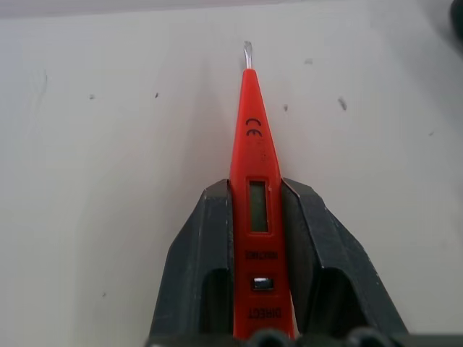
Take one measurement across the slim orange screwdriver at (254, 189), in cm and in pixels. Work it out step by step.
True size: about 1.5 cm
Edge pixels: (232, 190), (281, 188)
Size in the image = sqrt((281 - 232)^2 + (190 - 188)^2) = 49 px
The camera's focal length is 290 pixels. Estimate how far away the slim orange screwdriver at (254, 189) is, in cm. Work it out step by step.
Distance from the camera = focal length * true size / size in the image = 290 * 1.5 / 49 = 8.9 cm
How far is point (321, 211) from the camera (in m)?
0.072
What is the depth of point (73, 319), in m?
0.080
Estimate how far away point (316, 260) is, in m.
0.062
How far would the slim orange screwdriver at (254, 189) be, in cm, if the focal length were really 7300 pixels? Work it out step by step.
Distance from the camera = focal length * true size / size in the image = 7300 * 1.5 / 49 = 223.5 cm
